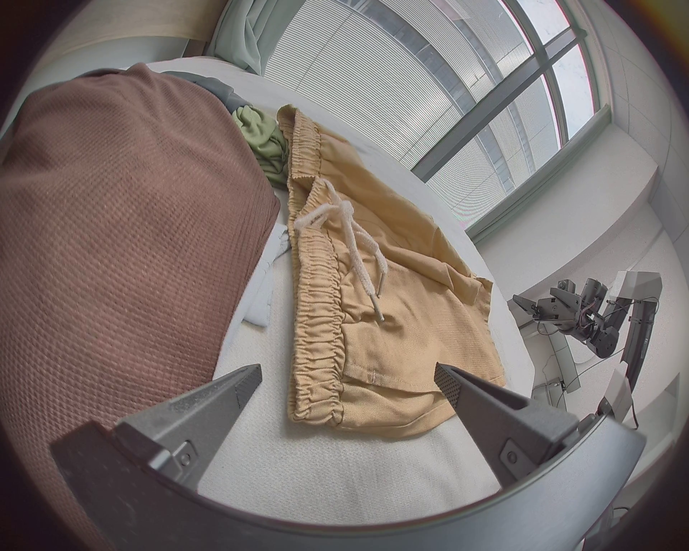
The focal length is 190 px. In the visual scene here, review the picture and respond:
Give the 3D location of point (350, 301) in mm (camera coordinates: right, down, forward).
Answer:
(4, 17, 125)

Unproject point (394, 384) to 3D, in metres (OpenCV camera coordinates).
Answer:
(0.034, 0.072, 0.111)

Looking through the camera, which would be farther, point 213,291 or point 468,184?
point 468,184

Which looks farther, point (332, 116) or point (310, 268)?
point (332, 116)

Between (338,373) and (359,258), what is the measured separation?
0.275ft

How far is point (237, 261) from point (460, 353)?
25.9 cm

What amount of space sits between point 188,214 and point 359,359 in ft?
0.404

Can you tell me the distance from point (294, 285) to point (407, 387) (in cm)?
10.9

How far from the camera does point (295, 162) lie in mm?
158

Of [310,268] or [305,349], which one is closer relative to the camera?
[305,349]

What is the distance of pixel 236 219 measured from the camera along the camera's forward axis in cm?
10.4

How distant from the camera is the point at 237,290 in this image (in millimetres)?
88

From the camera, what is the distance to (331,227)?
0.156 metres

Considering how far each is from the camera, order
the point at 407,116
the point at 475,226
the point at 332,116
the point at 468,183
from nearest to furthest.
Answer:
the point at 332,116
the point at 407,116
the point at 468,183
the point at 475,226

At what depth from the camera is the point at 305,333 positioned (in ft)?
0.333

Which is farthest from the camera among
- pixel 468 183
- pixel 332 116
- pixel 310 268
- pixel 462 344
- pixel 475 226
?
pixel 475 226

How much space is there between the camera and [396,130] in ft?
3.338

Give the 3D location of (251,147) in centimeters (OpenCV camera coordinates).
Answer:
(-9.4, -13.0, 15.2)

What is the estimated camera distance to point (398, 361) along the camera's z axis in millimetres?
128

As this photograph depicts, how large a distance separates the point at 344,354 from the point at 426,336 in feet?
0.427

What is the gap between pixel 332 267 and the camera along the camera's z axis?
5.37 inches

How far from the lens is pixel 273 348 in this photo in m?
0.100

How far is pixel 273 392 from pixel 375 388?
6.2 centimetres
